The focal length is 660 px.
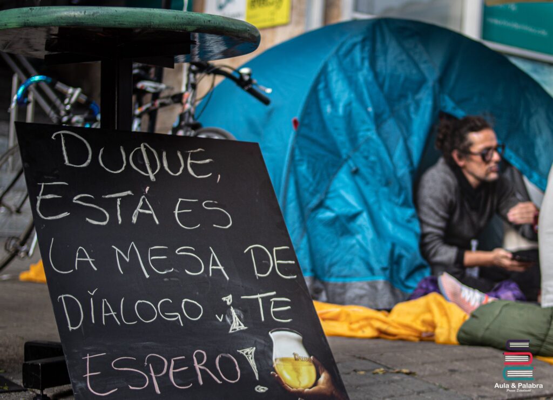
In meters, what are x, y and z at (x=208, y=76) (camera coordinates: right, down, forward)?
(-0.61, -1.11, 5.95)

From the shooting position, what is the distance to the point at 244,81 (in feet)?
11.8

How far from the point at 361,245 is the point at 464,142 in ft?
3.27

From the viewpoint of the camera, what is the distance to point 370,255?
12.2 ft

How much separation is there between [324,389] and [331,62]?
8.36 ft

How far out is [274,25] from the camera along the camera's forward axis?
5.84 m

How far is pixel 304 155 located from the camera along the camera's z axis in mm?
3771

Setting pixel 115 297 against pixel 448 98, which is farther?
pixel 448 98

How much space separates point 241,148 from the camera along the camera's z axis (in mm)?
2016

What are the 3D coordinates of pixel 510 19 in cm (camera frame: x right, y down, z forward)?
(226, -175, 639)

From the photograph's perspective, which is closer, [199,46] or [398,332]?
[199,46]

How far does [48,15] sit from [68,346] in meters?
0.77

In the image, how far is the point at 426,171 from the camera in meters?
4.02

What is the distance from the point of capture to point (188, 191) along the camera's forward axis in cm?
186

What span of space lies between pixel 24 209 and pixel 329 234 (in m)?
2.60

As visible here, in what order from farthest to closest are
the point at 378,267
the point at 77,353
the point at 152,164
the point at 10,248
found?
the point at 10,248 → the point at 378,267 → the point at 152,164 → the point at 77,353

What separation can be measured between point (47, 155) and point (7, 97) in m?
6.52

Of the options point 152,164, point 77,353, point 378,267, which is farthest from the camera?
point 378,267

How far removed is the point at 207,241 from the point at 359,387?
0.93 meters

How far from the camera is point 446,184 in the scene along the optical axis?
4.02 meters

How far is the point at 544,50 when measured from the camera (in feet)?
21.4

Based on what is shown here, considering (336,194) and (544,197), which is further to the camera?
(336,194)

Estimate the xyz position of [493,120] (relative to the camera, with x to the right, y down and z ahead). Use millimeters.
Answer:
(1374, -503, 4199)
